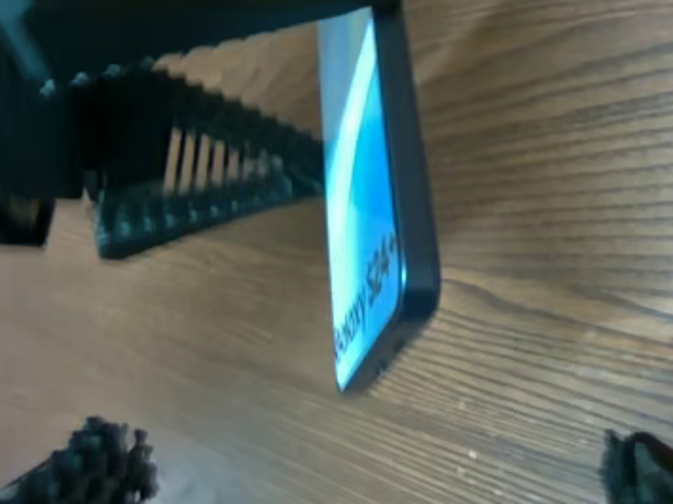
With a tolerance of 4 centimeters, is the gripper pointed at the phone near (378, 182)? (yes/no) Yes.
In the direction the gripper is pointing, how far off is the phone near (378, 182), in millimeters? 54 millimeters.
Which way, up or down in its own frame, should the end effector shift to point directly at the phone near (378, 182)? Up.
